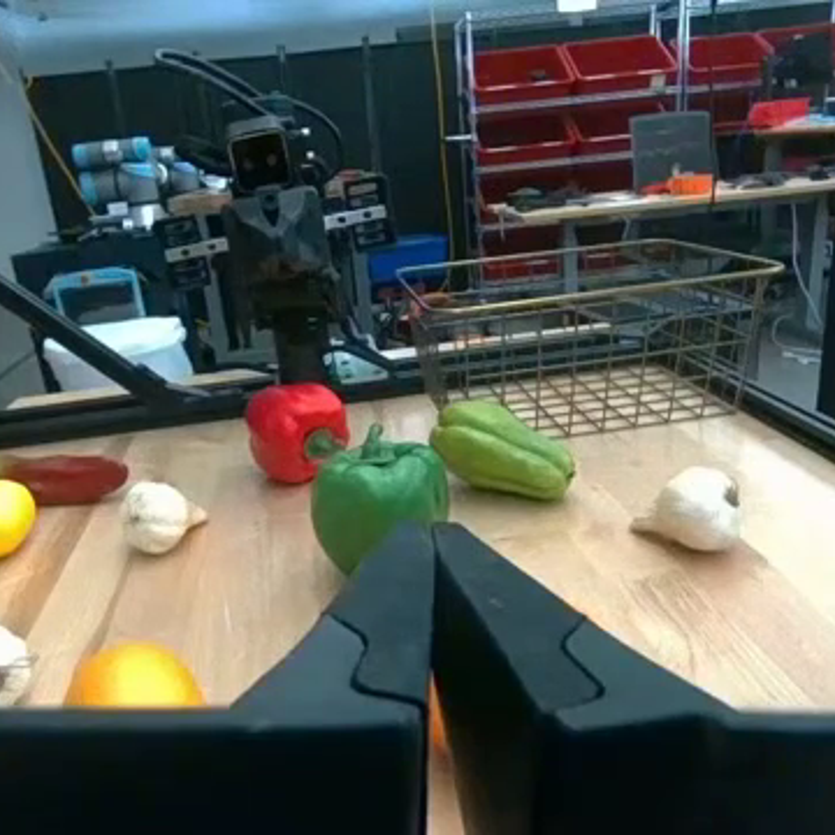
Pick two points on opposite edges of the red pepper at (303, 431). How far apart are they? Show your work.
True size ≈ 7.3 cm
Opposite edges: (252, 440), (346, 424)
Size in pixels = sqrt((346 - 252)^2 + (440 - 424)^2) = 95 px
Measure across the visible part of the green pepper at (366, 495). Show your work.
True size ≈ 8.2 cm
Opposite edges: (313, 525), (437, 457)
Size in pixels = sqrt((437 - 313)^2 + (525 - 457)^2) = 141 px
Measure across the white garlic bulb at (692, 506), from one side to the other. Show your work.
True size ≈ 4.5 cm
Opposite edges: (681, 543), (705, 468)
Size in pixels = sqrt((705 - 681)^2 + (543 - 468)^2) = 79 px
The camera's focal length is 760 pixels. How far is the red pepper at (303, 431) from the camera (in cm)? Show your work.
Distance = focal length * true size / size in pixels = 760 * 7.3 / 95 = 58.4 cm
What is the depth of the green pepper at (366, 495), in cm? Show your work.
Distance = focal length * true size / size in pixels = 760 * 8.2 / 141 = 44.2 cm
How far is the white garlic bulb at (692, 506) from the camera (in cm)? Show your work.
Distance = focal length * true size / size in pixels = 760 * 4.5 / 79 = 43.3 cm
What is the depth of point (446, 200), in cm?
416.6
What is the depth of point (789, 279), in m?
3.67
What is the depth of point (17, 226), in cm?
466.9
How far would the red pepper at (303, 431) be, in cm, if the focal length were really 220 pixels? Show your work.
Distance = focal length * true size / size in pixels = 220 * 7.3 / 95 = 16.9 cm
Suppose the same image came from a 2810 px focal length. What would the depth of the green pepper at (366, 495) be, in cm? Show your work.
Distance = focal length * true size / size in pixels = 2810 * 8.2 / 141 = 163.4 cm
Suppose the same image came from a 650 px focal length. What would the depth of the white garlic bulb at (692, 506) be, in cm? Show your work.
Distance = focal length * true size / size in pixels = 650 * 4.5 / 79 = 37.0 cm
